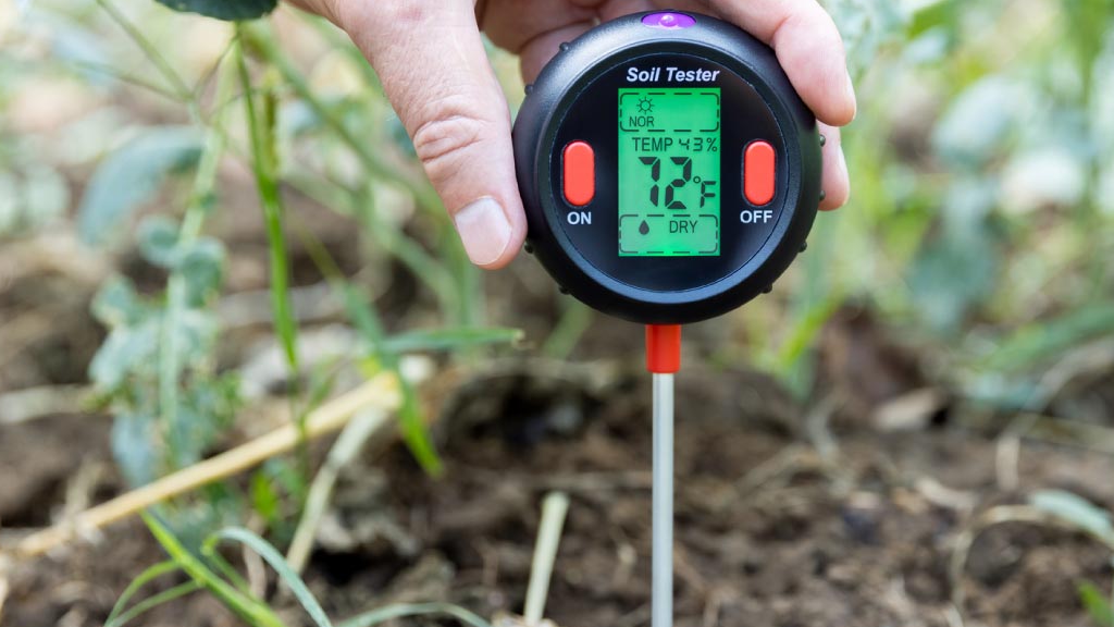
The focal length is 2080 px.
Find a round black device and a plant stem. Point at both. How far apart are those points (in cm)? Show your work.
Round black device: at (667, 167), depth ≈ 47.4 cm
Plant stem: at (219, 465), depth ≈ 59.1 cm
Difference in the image plane ≈ 14.7 cm
Depth difference = 59.1 − 47.4 = 11.7 cm
Straight-line distance = √(difference in the image plane² + depth difference²) = √(14.7² + 11.7²) = 18.8 cm
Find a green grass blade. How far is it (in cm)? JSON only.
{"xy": [269, 203], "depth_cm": 56.3}
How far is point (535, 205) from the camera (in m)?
0.468
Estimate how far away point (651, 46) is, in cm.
46.5
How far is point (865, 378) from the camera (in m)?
0.743
